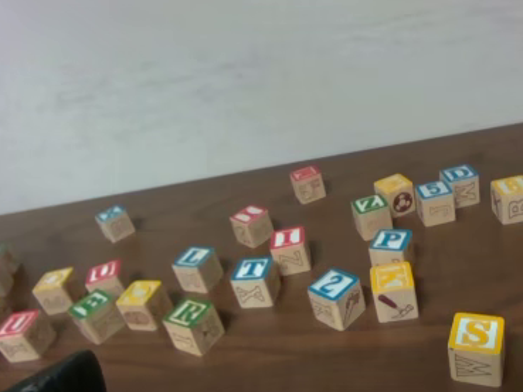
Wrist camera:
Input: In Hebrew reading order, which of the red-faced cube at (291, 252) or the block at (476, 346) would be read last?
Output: the red-faced cube
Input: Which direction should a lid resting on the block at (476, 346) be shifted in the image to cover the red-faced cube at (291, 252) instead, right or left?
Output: left
